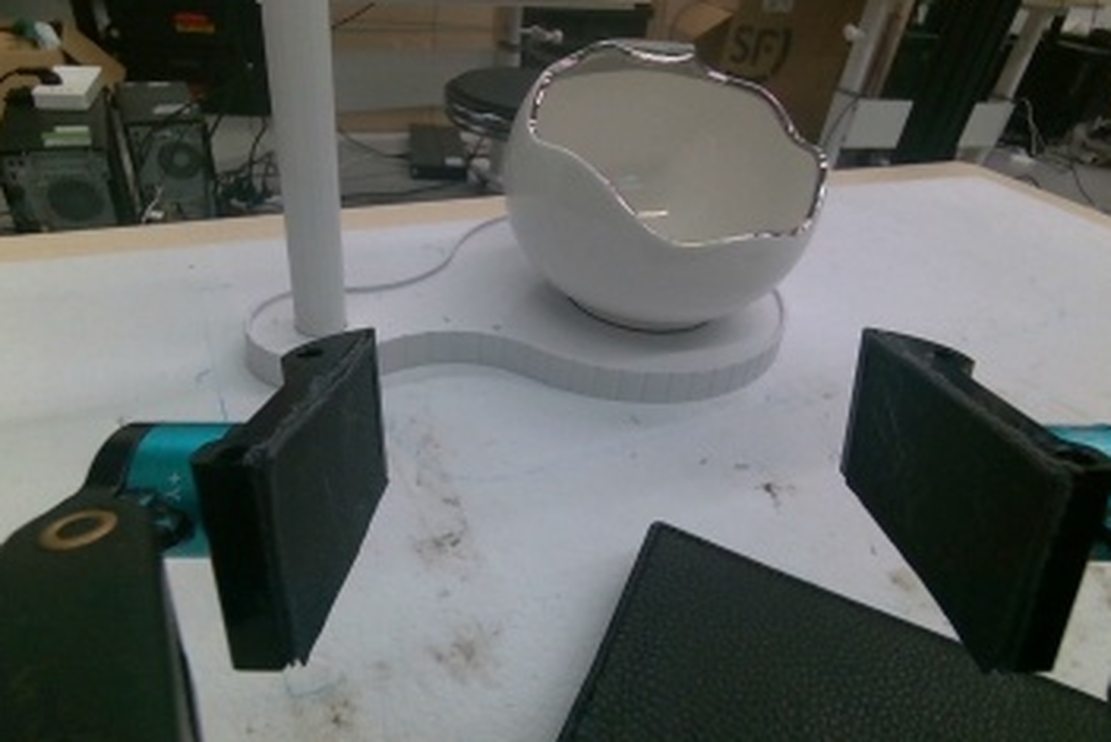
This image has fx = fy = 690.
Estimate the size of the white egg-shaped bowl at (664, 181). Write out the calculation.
Physical size ≈ 12.4 cm
Edges: (520, 115), (794, 264)
Apparent size = sqrt((794 - 520)^2 + (264 - 115)^2) = 312 px
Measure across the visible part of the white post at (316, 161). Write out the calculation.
Physical size ≈ 1.9 cm
Edges: (280, 163), (337, 160)
Apparent size = sqrt((337 - 280)^2 + (163 - 160)^2) = 57 px
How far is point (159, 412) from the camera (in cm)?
24.4
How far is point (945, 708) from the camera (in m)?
0.176
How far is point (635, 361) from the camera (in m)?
0.284
